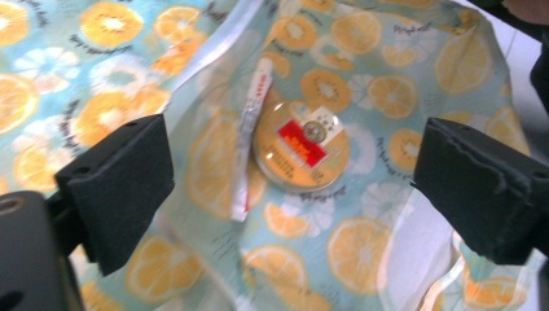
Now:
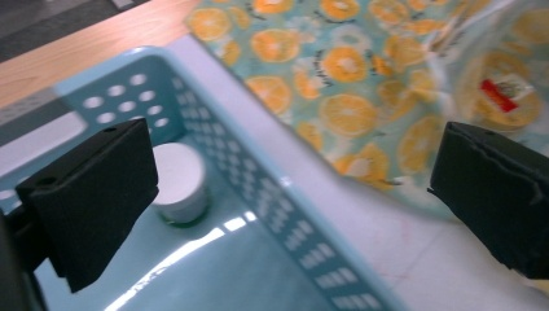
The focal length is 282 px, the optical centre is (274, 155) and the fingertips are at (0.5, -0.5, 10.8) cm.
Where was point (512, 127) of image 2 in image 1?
[319, 185]
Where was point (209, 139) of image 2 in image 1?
out of view
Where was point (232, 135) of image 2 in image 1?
out of view
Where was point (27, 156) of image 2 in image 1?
out of view
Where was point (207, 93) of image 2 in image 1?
out of view
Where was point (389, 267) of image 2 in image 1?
out of view
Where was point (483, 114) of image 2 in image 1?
[283, 176]
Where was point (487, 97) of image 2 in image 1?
[289, 148]
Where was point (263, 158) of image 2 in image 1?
out of view
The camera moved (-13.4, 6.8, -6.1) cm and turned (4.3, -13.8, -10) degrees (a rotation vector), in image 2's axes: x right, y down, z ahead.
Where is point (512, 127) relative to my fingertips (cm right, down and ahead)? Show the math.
In image 1: (319, 185)
Lens distortion: small
Without the rotation = (319, 185) rotated by (-4.3, 13.8, 10) degrees = (385, 224)
Disparity in x = 385 - 512 = -127 px
Pixels from centre = 385 - 274 = 111 px
Depth = (focal length * move right - pixels from centre * move ahead) / disparity = (282 * (-13.4) - 111 * (-6.1)) / (-127) = (-3778.8 - (-677.1)) / (-127) = -3101.7 / (-127) = 24.4 cm
Right of the camera ≈ 20.8 cm
Down from the camera ≈ -2.4 cm
From the fingertips = (right, down, depth) - fingertips = (20.8, -2.4, 24.4) - (0.5, -0.5, 10.8) = (20.3, -1.9, 13.6) cm
If I closed now, would that point be between the fingertips? no
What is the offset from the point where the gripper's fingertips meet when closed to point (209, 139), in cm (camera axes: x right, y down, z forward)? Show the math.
In image 1: out of view, so can't triangulate
Estimated depth ≈ 19.5 cm
Right of the camera = (x - centre x) * depth / focal length = (209 - 274) * 19.5 / 282 = -4.5 cm
Down from the camera = (y - centre y) * depth / focal length = (139 - 155) * 19.5 / 282 = -1.1 cm
From the fingertips = (right, down, depth) - fingertips = (-4.5, -1.1, 19.5) - (0.5, -0.5, 10.8) = (-5.0, -0.6, 8.7) cm
If I closed now, would that point be between the fingertips? no
